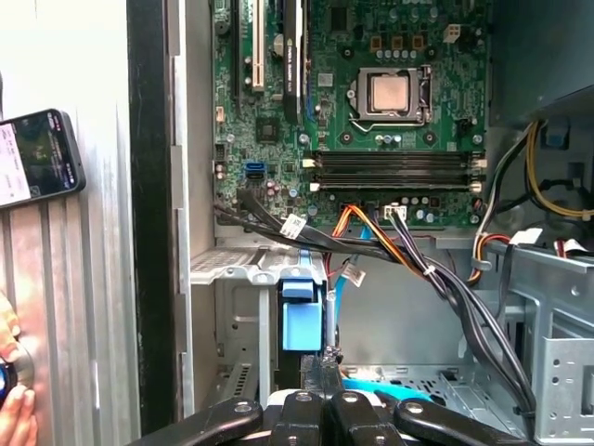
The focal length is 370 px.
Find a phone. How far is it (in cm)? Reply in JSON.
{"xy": [32, 157], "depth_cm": 34.0}
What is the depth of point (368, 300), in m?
0.364
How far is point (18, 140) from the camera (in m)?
0.340
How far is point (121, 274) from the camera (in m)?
0.361
